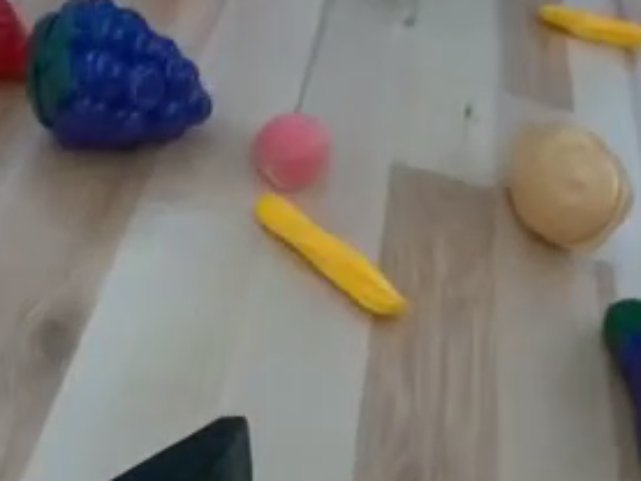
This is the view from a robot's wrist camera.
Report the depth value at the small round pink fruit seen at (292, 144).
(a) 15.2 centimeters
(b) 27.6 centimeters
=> b
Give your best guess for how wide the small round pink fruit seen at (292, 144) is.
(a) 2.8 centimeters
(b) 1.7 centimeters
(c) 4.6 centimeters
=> a
